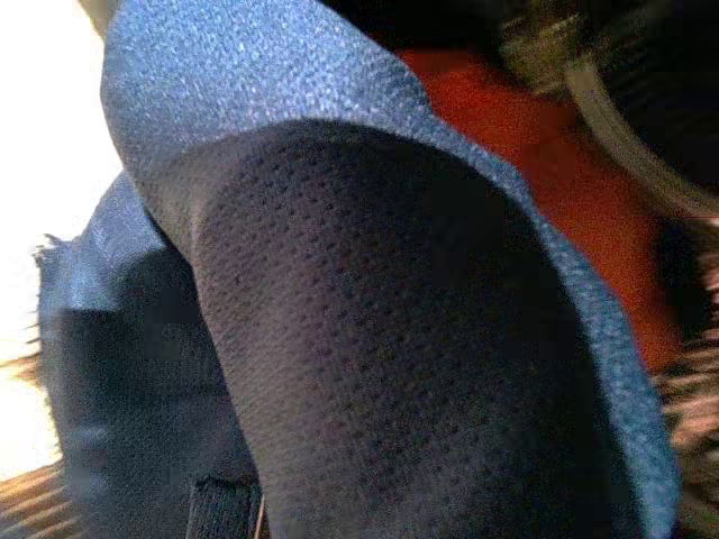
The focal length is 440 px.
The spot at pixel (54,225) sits 15.9cm from the camera.
